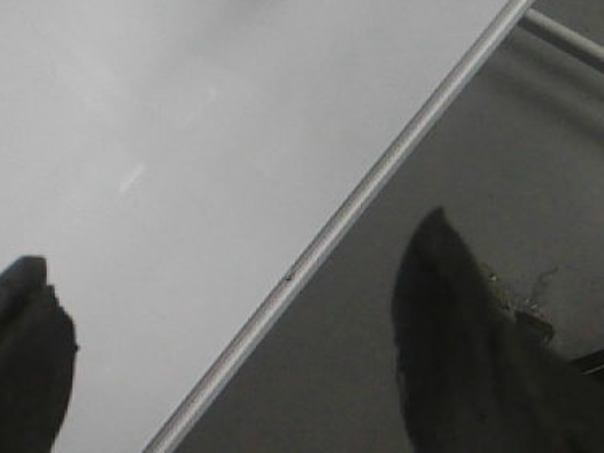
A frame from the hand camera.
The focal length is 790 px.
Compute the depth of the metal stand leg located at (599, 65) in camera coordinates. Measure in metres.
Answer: 1.230
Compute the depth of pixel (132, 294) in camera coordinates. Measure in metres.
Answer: 0.398
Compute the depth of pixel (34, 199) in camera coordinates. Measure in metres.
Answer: 0.347
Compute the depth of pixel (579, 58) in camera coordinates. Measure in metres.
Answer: 1.263
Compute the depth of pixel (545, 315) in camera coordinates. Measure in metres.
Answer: 1.185
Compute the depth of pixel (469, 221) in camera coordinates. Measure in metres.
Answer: 1.234
